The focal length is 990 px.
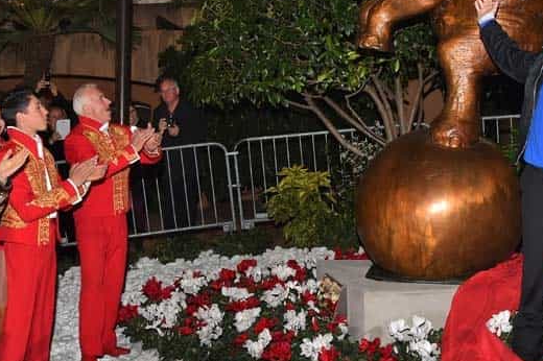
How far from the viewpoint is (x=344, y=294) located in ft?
22.4

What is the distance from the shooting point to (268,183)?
13031 mm

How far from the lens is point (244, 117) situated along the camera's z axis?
13.2 m

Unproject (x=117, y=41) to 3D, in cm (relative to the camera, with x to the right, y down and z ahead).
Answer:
(-116, -105, 741)

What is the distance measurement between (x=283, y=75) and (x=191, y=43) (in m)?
0.93

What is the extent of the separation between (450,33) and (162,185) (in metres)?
6.05

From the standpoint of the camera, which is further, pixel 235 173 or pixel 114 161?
pixel 235 173

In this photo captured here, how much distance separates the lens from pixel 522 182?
17.5ft

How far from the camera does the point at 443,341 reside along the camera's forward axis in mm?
5728

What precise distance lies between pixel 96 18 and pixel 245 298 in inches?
340

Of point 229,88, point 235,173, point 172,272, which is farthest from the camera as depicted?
point 235,173

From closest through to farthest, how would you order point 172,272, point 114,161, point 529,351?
point 529,351, point 114,161, point 172,272

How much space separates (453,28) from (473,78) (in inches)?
13.1

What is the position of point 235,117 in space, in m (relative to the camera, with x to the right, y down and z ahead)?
(-0.49, -0.85, 13.36)

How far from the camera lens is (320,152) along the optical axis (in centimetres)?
1235

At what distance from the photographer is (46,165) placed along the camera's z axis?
19.3ft

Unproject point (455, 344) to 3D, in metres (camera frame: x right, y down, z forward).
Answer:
(1.01, 0.91, 5.55)

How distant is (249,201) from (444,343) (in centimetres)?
822

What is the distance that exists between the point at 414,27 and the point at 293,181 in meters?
2.72

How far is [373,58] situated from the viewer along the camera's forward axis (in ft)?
25.0

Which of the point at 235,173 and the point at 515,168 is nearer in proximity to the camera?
the point at 515,168

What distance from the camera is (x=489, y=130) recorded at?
11971 mm

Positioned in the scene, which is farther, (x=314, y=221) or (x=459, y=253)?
(x=314, y=221)
